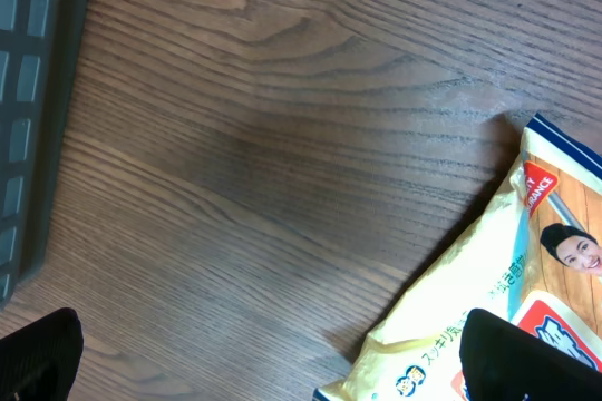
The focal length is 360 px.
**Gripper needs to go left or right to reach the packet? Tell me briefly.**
The packet? right.

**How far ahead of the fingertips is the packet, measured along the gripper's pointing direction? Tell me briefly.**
8.9 centimeters ahead.

